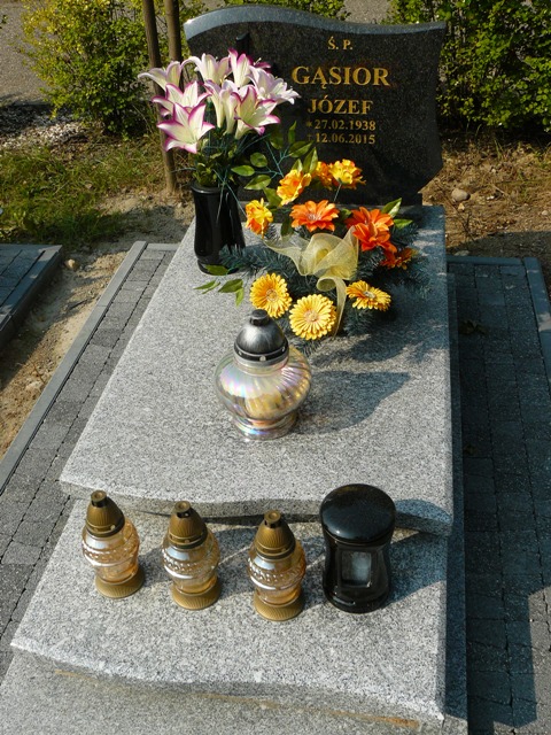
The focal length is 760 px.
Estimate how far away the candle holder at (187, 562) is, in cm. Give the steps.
Endpoints: (189, 503), (188, 609)
Actual size ≈ 22.4 cm
Size in the image = √((189 - 188)² + (609 - 503)²) = 106 px
Distance from the camera = focal length · actual size / size in the image = 760 · 22.4 / 106 = 160.6 cm
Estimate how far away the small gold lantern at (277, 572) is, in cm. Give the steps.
Endpoints: (277, 511), (277, 621)
Actual size ≈ 22.8 cm
Size in the image = 621 - 511 = 110 px
Distance from the camera = focal length · actual size / size in the image = 760 · 22.8 / 110 = 157.5 cm
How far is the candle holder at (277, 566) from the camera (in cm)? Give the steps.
Endpoints: (276, 511), (276, 621)
Actual size ≈ 22.8 cm
Size in the image = 621 - 511 = 110 px
Distance from the camera = focal length · actual size / size in the image = 760 · 22.8 / 110 = 157.5 cm
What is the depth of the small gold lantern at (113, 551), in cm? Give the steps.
Endpoints: (104, 491), (117, 598)
Actual size ≈ 23.1 cm
Size in the image = √((117 - 104)² + (598 - 491)²) = 108 px
Distance from the camera = focal length · actual size / size in the image = 760 · 23.1 / 108 = 162.6 cm
